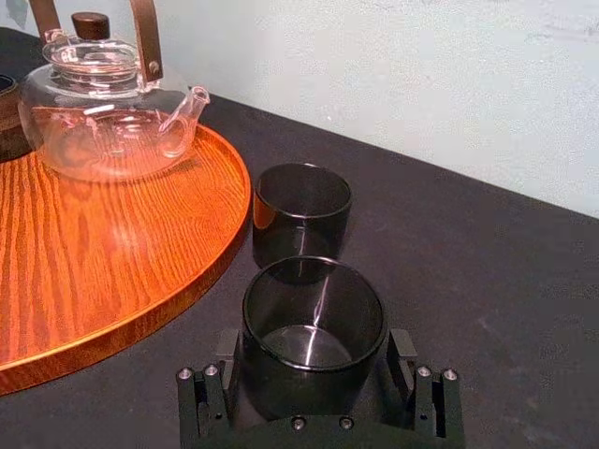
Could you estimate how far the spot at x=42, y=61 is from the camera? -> Approx. 56.6 cm.
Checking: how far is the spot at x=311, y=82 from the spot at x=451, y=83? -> Approx. 16.3 cm.
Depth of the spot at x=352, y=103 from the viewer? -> Approx. 43.7 cm.
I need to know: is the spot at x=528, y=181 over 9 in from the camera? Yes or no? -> Yes.
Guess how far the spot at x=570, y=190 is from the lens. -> Approx. 37.0 cm.
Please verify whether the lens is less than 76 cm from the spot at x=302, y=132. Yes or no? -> Yes.
